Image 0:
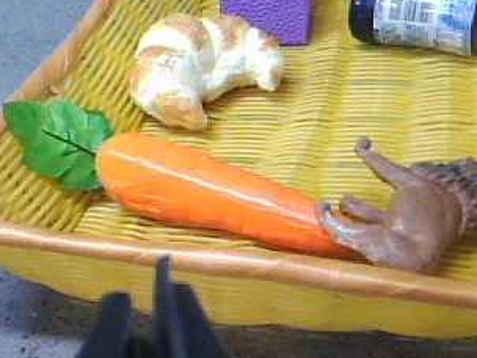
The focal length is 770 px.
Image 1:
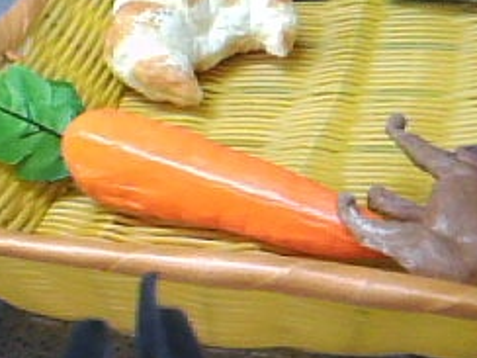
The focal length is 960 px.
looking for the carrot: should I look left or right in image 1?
left
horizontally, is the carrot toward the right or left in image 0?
left
